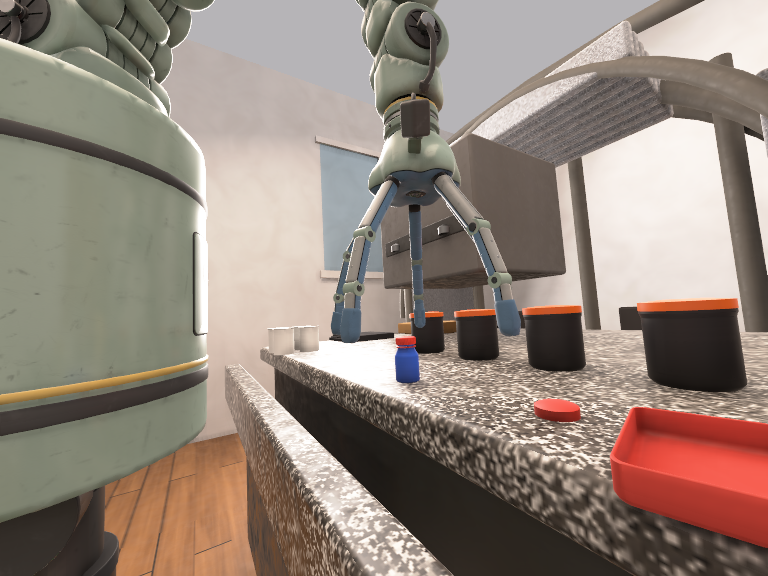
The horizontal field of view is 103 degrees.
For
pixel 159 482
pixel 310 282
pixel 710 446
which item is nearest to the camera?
pixel 710 446

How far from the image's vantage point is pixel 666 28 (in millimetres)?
2442

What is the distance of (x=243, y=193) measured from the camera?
2.683 metres

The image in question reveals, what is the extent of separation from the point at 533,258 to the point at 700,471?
1.025 meters

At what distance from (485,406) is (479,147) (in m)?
0.939

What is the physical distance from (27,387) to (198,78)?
3.291 meters

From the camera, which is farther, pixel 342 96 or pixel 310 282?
pixel 342 96

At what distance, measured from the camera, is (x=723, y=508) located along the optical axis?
5.94 inches

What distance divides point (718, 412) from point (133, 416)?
0.562 meters

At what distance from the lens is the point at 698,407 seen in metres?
0.331

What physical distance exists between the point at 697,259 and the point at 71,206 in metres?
3.325

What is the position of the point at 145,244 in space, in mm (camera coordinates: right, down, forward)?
(-220, -40, 280)

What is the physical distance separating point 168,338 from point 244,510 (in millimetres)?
1606

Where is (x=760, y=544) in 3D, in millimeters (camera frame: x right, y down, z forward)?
(177, 121, 143)

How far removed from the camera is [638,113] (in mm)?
1564

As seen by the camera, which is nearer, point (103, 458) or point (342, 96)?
point (103, 458)

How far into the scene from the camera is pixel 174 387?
0.975ft

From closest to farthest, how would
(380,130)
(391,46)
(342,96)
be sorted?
(391,46) → (342,96) → (380,130)

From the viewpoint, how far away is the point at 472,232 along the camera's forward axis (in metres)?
0.246

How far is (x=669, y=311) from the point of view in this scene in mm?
404

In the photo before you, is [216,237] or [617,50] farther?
[216,237]

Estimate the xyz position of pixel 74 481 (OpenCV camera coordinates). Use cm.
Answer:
(-22.9, 14.3, 22.5)

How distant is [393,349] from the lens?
3.308 ft
